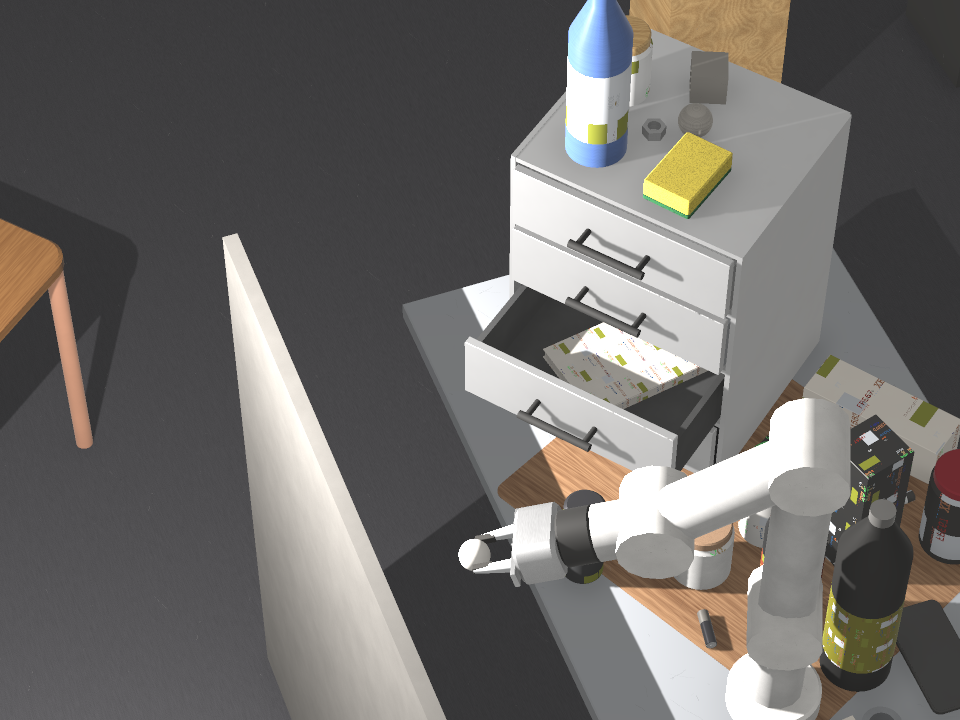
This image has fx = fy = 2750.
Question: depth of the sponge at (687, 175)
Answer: 3.28 m

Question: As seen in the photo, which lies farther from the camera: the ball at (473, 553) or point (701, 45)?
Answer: point (701, 45)

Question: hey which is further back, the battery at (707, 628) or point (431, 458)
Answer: point (431, 458)

